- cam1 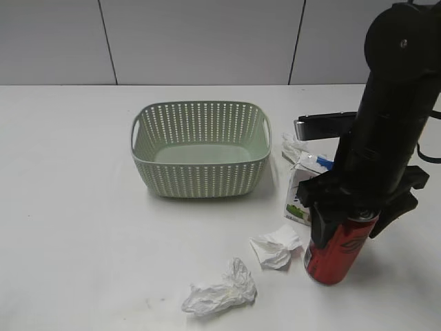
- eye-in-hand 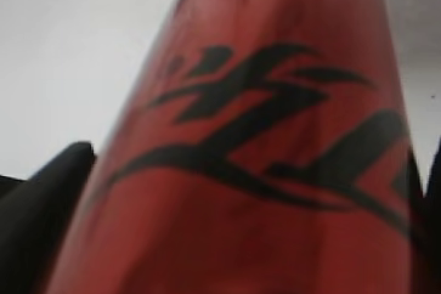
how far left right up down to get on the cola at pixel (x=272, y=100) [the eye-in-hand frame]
Right by 0.000 meters; up by 0.032 meters
